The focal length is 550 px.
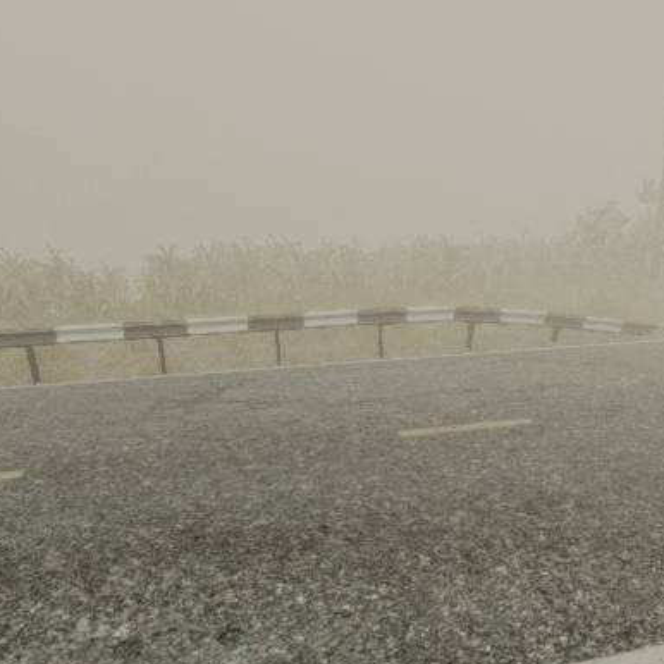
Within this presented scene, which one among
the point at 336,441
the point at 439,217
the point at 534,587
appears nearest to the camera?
the point at 534,587

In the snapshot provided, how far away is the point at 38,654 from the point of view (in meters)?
3.70

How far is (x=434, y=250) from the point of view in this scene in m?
17.3

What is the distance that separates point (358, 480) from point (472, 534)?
1.39 metres

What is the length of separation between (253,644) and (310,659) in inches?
16.4

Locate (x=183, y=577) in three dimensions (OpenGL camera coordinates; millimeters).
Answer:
(-1143, -1929, -4319)

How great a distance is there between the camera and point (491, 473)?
5516 mm

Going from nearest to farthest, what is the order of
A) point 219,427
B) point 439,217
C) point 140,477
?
1. point 140,477
2. point 219,427
3. point 439,217

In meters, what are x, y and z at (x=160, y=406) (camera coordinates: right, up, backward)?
(-2.35, -1.09, -8.04)

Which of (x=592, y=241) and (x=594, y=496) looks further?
(x=592, y=241)

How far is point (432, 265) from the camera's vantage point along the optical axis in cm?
1640

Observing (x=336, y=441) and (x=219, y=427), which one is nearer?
(x=336, y=441)

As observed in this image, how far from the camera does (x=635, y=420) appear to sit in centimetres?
660

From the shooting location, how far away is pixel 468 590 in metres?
3.91

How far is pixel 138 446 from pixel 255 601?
3.23 m

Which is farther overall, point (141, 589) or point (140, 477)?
point (140, 477)

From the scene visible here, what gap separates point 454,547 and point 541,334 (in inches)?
351

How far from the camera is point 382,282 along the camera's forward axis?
1820 centimetres

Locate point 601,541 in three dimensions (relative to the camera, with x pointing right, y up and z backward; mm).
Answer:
(2324, -1799, -4342)

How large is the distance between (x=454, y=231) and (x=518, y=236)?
25.7ft

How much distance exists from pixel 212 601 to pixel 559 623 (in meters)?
2.53

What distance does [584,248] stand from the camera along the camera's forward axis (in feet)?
57.9
